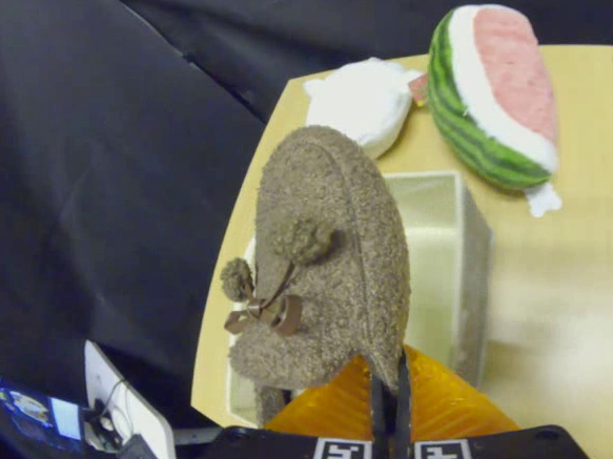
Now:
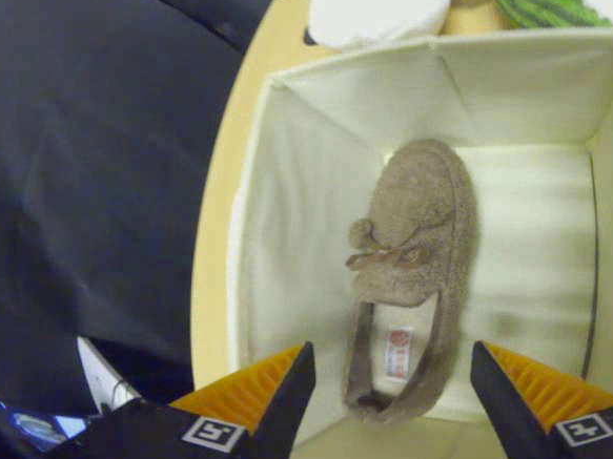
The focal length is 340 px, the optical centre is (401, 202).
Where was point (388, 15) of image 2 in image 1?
[353, 128]
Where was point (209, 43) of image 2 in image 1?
[234, 109]
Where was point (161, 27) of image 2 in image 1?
[194, 89]
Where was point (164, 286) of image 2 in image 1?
[174, 309]
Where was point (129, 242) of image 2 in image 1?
[150, 268]
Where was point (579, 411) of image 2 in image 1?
on the gripper
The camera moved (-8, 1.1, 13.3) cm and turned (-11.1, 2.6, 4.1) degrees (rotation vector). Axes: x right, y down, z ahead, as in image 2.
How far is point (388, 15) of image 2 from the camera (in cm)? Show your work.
Match in image 1: (353, 128)
Lens distortion: too large to triangulate
Depth ≈ 26.6 cm
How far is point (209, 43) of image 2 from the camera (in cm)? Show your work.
Match in image 1: (234, 109)
Lens distortion: too large to triangulate
Depth ≈ 66.0 cm
